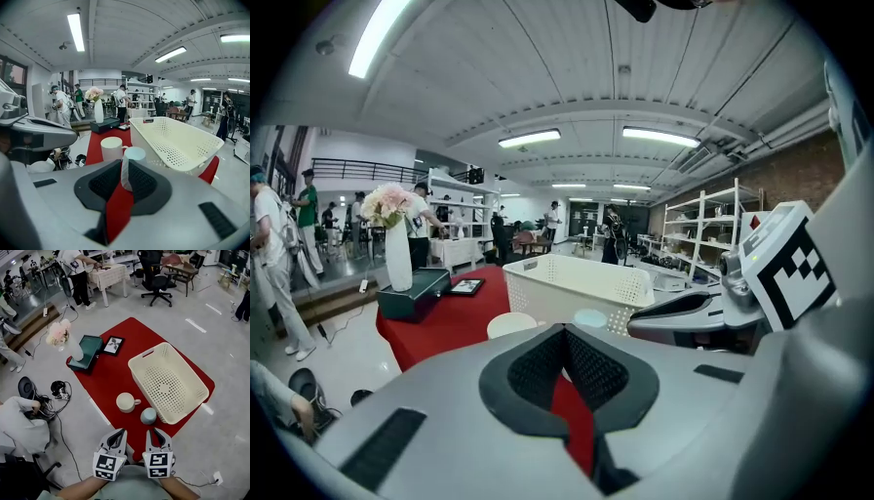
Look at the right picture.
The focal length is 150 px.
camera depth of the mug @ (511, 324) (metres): 0.23
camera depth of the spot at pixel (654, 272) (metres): 2.64
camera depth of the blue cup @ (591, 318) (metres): 0.22
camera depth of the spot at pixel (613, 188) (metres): 4.68
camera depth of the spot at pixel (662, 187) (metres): 4.16
